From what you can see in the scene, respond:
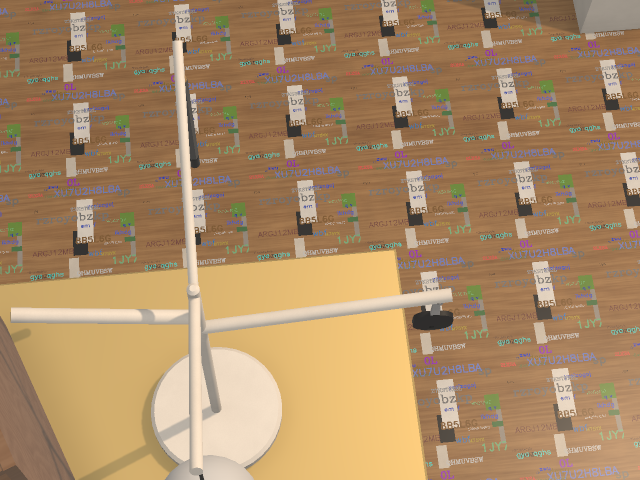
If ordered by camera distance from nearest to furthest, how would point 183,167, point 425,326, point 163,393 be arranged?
point 183,167, point 425,326, point 163,393

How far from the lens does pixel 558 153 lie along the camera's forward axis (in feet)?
6.92

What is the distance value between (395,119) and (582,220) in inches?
13.55

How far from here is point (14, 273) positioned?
200.8 centimetres

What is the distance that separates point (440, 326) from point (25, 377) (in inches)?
13.07

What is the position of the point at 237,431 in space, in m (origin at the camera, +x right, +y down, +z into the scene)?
(-0.066, 0.153, 1.036)

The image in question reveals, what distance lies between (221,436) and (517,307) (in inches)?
40.99

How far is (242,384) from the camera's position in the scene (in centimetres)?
105.2

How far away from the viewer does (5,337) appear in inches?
38.85

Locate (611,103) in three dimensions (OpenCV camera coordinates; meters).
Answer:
(0.483, -0.226, 2.148)

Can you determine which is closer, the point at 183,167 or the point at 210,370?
the point at 183,167

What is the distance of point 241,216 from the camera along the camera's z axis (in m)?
2.05

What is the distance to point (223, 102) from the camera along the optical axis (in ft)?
7.01

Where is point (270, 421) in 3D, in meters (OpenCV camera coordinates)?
(-0.040, 0.146, 1.040)

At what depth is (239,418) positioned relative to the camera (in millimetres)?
1040

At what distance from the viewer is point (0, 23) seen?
86.19 inches

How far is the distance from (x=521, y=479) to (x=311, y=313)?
1123 millimetres

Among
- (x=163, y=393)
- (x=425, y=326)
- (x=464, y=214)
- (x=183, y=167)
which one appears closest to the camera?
(x=183, y=167)

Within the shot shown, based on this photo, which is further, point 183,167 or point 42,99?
point 42,99

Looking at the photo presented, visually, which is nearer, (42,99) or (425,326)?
(425,326)

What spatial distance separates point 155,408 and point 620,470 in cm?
105.2

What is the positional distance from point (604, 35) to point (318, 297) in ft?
4.16

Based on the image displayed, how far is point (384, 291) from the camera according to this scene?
110.1 cm
